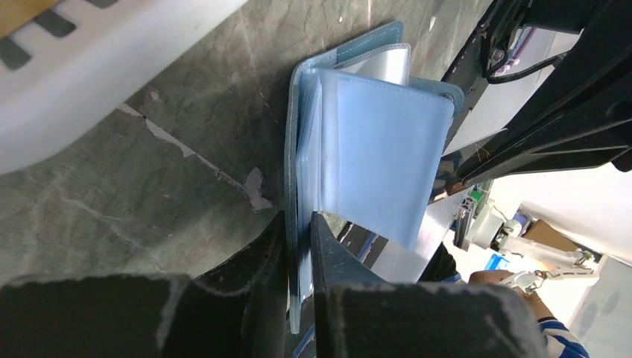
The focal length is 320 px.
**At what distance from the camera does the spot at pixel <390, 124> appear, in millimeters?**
139 millimeters

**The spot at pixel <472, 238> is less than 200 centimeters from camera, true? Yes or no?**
Yes

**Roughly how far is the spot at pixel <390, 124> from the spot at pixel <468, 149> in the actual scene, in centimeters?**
7.5 centimeters

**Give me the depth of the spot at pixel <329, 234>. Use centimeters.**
11.2 centimeters

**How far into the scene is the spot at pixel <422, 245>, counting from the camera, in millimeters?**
575 millimeters

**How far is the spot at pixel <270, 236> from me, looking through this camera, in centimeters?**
10.8 centimeters

